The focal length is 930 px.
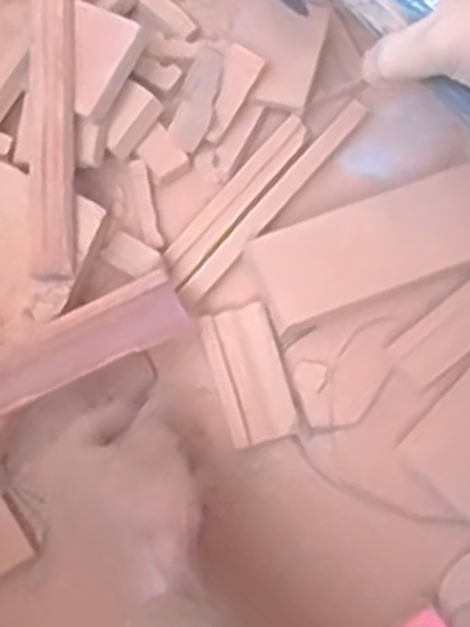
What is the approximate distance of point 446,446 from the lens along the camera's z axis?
604 mm

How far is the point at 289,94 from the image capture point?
0.644m

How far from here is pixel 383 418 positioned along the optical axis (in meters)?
0.606

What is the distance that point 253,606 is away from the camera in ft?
1.874

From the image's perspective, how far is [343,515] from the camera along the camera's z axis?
0.595 metres

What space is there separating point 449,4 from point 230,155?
21.7 cm

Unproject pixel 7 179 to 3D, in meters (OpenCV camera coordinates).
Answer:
(-0.144, -0.085, 0.579)

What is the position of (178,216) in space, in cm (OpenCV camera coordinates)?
(-3.9, -6.6, 63.8)

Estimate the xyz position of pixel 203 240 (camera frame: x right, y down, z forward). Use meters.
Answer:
(-0.022, -0.050, 0.641)

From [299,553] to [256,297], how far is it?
0.550 ft

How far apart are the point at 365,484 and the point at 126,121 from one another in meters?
0.284

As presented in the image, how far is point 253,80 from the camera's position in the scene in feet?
2.066

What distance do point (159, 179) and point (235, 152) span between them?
0.056 m

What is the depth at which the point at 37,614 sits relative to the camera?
549mm

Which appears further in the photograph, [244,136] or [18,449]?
[244,136]

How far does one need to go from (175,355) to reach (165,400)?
0.031 m

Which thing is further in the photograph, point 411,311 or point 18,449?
point 411,311

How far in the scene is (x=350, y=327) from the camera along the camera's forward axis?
627 millimetres

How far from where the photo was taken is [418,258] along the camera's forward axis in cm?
60.0

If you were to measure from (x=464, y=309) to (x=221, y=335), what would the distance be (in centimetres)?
16.3
